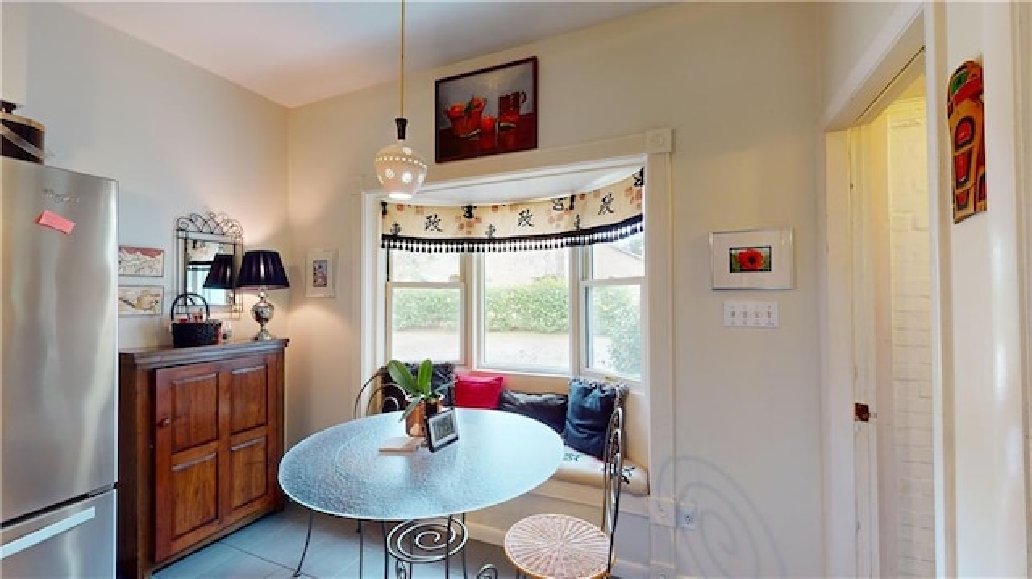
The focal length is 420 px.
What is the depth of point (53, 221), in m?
1.45
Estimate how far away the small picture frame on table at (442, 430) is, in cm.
162.7
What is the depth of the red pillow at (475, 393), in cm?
287.5
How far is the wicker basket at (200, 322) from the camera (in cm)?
225.0
